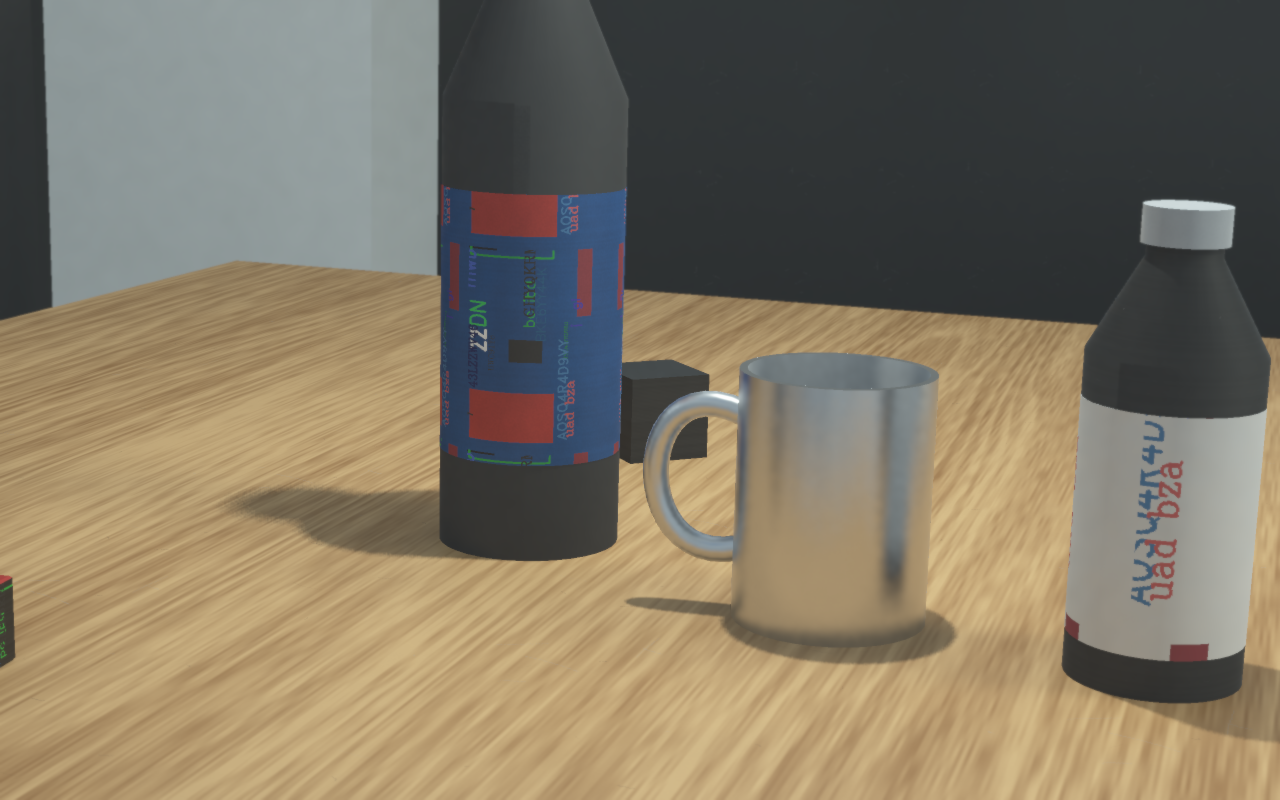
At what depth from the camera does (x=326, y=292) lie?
1.516 m

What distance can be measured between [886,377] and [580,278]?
0.426 ft

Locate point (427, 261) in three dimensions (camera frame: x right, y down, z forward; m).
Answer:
(-0.350, -0.228, 3.415)

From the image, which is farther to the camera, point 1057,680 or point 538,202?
point 538,202

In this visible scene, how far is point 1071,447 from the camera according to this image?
1.080 meters

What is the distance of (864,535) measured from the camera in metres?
0.742

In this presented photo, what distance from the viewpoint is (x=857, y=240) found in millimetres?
4113

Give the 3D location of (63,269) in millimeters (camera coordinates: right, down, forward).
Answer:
(-940, -213, 3377)

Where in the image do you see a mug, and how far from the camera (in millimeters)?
[817,495], 739 millimeters

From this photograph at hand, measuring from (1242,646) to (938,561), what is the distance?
0.569 ft

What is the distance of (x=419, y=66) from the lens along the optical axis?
10.878ft

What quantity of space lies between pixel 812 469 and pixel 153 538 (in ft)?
0.971

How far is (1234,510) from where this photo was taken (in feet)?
2.270

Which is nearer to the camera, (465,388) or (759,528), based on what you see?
(759,528)

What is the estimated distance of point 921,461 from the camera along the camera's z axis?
750mm

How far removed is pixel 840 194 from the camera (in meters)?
4.079

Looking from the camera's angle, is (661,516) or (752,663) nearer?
(752,663)

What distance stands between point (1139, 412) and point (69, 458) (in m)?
0.540
